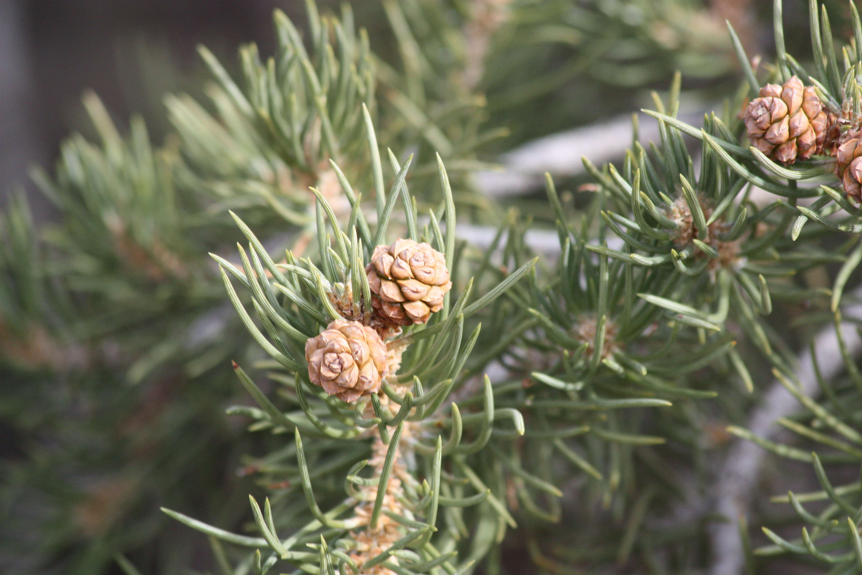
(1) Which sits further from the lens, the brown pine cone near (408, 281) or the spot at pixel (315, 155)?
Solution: spot at pixel (315, 155)
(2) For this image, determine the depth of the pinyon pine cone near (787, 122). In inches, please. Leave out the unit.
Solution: 7.8
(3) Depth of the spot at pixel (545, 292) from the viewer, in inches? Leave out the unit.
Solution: 9.3
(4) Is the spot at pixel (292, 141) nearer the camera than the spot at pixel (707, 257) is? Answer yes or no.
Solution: no
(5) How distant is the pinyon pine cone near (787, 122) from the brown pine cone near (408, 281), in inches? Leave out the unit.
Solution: 4.0
